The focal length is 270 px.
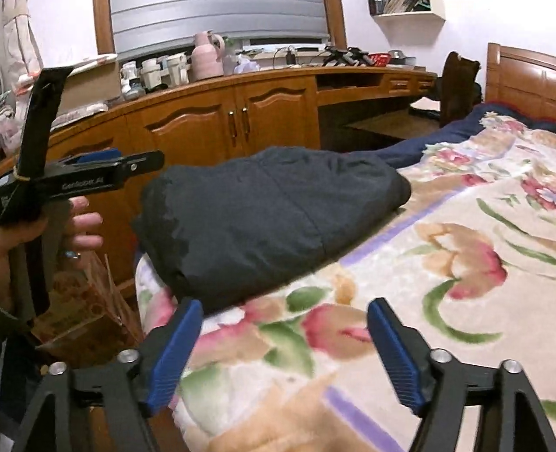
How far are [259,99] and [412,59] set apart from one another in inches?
55.33

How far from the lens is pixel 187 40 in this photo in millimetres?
1128

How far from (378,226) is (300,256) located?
0.426ft

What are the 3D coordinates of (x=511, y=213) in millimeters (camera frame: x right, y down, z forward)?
(381, -22, 338)

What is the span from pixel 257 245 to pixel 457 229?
26.5cm

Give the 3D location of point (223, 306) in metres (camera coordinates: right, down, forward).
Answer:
(-0.048, 0.071, 0.238)

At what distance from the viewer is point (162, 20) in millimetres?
1011

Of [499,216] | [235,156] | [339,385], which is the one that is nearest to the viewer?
[339,385]

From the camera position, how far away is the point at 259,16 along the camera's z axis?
4.030 ft

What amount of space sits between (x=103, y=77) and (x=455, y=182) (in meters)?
1.01

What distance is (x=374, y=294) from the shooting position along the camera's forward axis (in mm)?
236

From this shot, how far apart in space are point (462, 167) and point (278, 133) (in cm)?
70.5

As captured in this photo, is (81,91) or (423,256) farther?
(81,91)

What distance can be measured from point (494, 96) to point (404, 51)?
764 millimetres

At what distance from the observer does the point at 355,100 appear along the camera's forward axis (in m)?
1.24

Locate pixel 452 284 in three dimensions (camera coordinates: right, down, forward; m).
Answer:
(0.174, 0.058, 0.236)

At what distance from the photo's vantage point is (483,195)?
0.40 meters

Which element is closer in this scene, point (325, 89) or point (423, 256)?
point (423, 256)

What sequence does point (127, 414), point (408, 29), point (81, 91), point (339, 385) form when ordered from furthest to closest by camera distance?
point (408, 29), point (81, 91), point (339, 385), point (127, 414)

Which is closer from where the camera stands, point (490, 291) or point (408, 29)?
point (490, 291)

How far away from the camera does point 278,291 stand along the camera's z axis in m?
0.25

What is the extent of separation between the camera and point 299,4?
51.08 inches

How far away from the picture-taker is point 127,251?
894 mm
